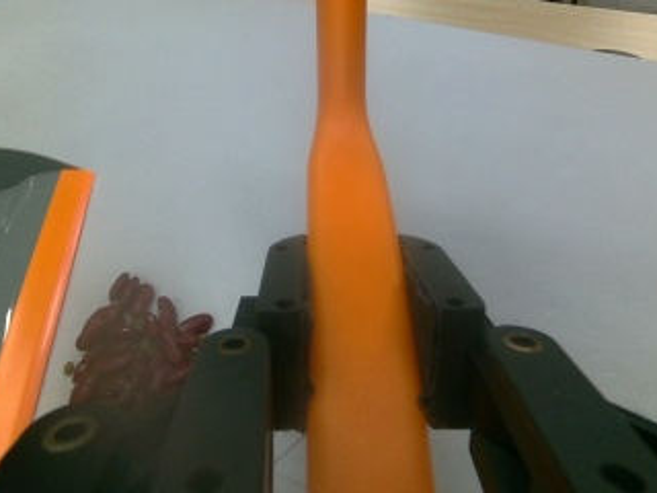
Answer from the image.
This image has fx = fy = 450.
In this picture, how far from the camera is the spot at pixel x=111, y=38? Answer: 34.8 cm
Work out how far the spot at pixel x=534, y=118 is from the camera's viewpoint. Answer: 24.5 cm
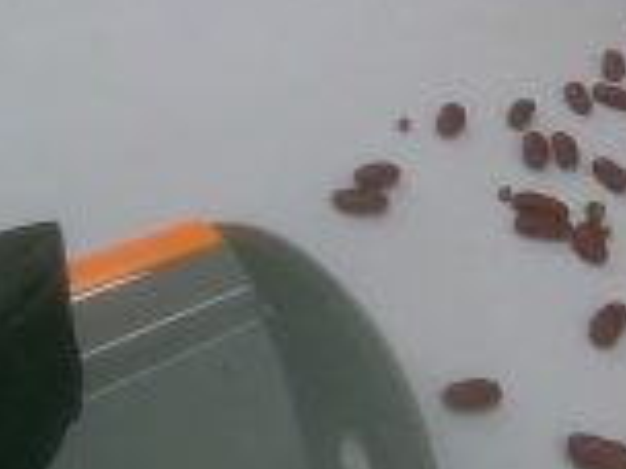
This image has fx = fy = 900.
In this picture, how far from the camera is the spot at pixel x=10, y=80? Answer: 29.5 cm
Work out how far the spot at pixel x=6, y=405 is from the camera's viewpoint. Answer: 8.0 cm
